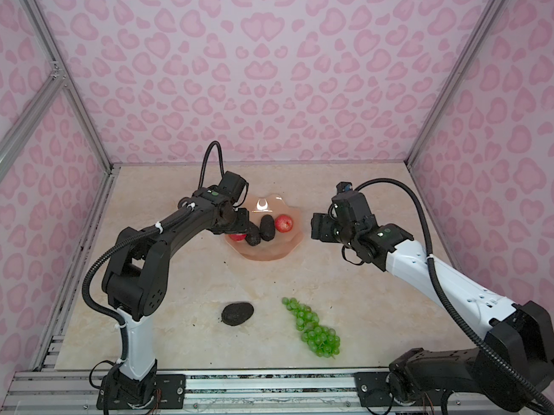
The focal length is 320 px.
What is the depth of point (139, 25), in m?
0.88
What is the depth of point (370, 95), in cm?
104.9
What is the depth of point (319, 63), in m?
0.97
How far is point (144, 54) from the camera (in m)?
0.94
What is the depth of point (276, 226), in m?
0.99
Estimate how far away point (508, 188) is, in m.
0.83
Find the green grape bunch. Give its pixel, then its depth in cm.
(324, 341), 78.6 cm
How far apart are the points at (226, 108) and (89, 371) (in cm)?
83.9
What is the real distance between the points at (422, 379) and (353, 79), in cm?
81.7
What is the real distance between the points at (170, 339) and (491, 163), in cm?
99.7
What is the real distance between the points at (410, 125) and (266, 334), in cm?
87.5
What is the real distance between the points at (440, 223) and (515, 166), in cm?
33.8
